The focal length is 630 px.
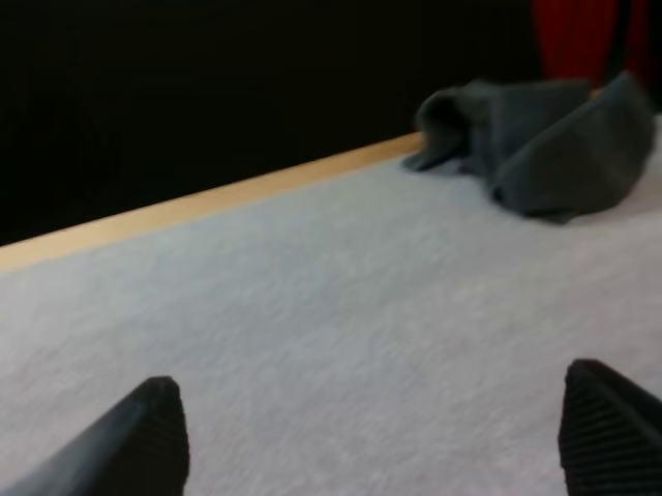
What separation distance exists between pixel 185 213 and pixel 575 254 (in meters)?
0.40

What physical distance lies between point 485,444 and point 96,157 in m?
0.81

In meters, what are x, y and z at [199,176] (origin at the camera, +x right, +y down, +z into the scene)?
(-0.245, -0.141, 1.058)

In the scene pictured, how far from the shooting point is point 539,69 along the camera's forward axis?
1157mm

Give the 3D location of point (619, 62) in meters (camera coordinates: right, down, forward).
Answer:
(0.532, -0.385, 1.234)

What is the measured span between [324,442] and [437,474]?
0.08 m

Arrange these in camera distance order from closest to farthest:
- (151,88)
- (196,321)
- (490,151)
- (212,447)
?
(212,447), (196,321), (490,151), (151,88)

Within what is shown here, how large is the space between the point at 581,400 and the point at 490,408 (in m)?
0.36

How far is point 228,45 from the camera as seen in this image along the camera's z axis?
0.96 metres

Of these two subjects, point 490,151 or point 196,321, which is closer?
point 196,321

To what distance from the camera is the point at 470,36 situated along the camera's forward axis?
1076 mm

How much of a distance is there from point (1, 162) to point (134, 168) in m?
0.19

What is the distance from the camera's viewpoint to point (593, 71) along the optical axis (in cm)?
125.2

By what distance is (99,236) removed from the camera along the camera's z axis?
66.4 centimetres

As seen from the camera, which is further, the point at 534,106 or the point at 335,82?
the point at 335,82

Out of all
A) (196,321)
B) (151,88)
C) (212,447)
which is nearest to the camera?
(212,447)

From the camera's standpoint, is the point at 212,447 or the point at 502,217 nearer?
the point at 212,447

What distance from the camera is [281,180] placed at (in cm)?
73.0

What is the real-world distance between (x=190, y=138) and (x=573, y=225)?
0.64 m

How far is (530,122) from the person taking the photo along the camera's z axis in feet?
2.06

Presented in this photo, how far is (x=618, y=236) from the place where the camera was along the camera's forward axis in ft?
1.96

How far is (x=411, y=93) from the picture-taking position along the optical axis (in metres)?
1.09

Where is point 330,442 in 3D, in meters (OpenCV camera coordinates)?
(-0.010, 0.124, 0.429)
